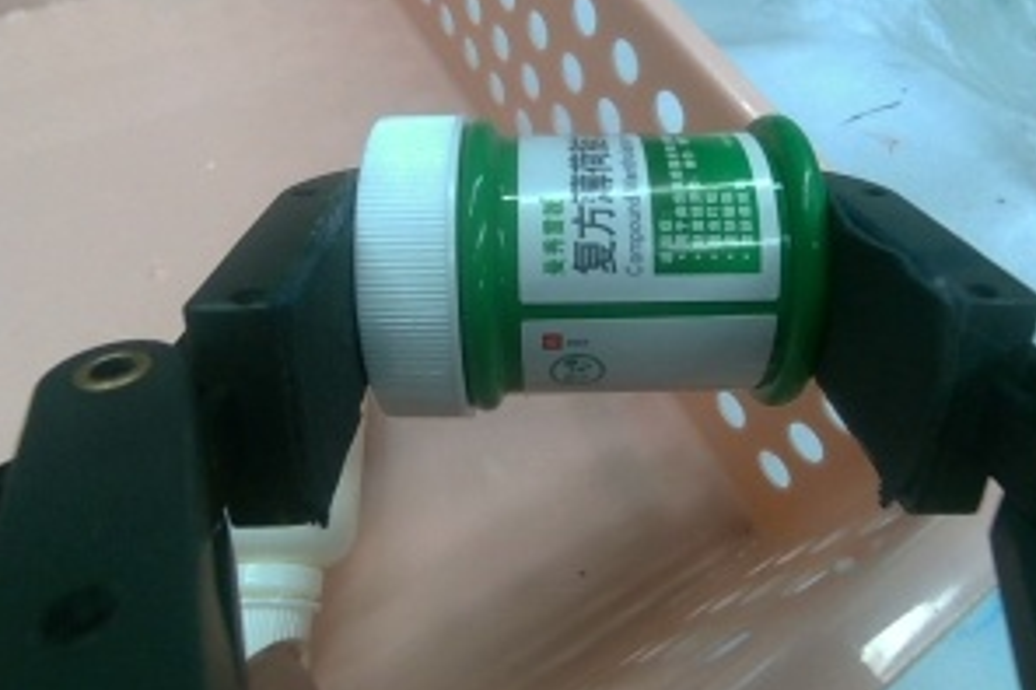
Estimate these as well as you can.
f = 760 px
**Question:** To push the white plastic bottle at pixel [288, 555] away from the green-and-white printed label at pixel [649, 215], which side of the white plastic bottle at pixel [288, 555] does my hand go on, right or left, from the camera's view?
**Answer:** right

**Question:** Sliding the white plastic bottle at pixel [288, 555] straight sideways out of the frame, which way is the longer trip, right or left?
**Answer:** right

